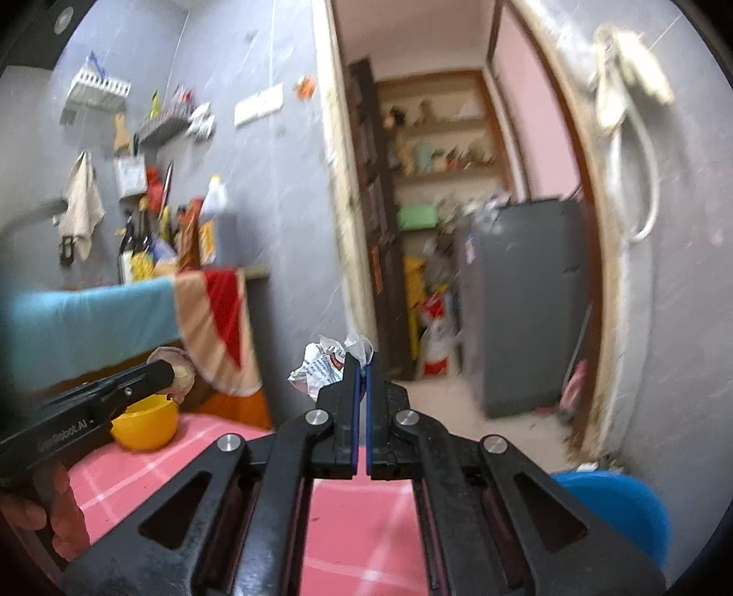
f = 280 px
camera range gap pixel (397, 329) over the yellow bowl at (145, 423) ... 124.6cm
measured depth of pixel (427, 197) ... 183.8cm
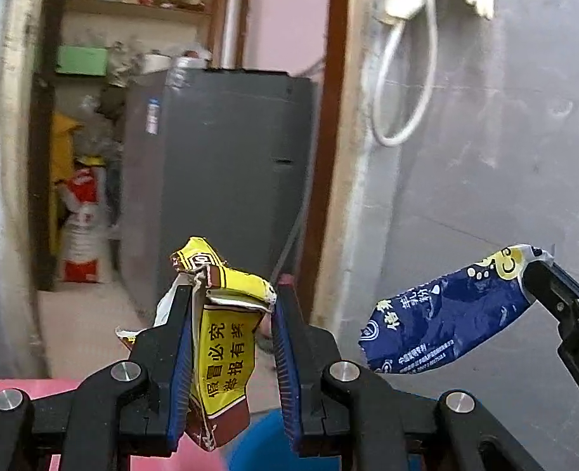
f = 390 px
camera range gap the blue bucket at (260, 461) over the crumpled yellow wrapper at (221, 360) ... 27.5cm
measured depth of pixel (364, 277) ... 97.4cm
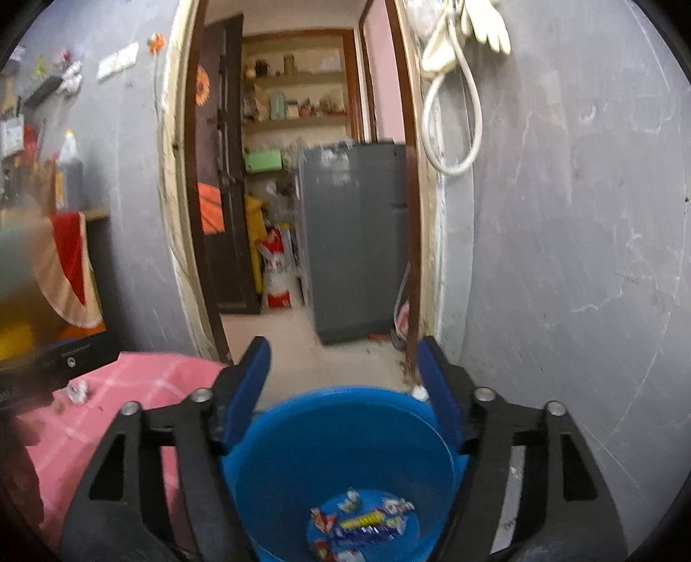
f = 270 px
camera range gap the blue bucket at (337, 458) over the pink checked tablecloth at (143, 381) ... 12.6cm
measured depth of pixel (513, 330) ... 55.2cm
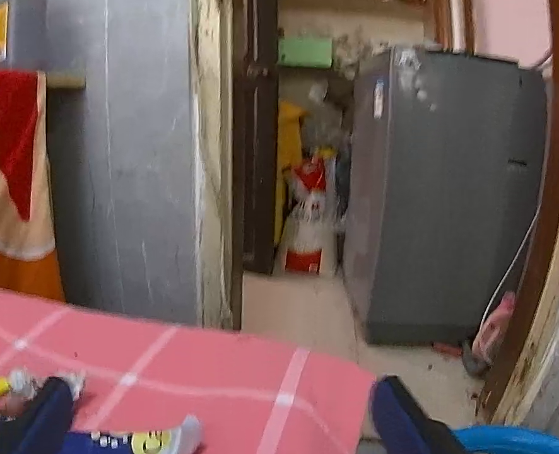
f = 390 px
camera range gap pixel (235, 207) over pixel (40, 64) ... 24.9cm
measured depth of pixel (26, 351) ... 23.8cm
